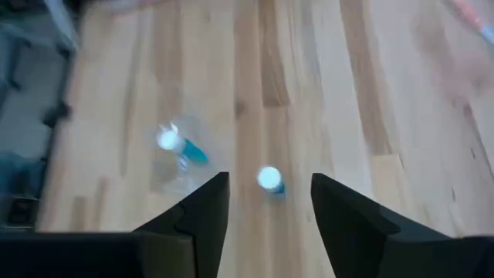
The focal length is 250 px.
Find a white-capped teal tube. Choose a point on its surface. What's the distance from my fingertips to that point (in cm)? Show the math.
Where the fingertips would meet: pixel (271, 181), depth ~ 10.9 cm
White-capped teal tube: pixel (270, 178), depth ~ 24.3 cm
Ahead = object depth - fingertip depth = 24.3 - 10.9 = 13.4 cm
Right of the fingertips ~ 1.2 cm
Down from the fingertips ~ 2.0 cm
Straight-line distance = sqrt(ahead**2 + right**2 + down**2) = sqrt(13.4**2 + 1.2**2 + 2.0**2) = 13.6 cm
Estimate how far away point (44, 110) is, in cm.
44.4
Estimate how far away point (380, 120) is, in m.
0.33
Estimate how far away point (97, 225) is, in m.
0.36
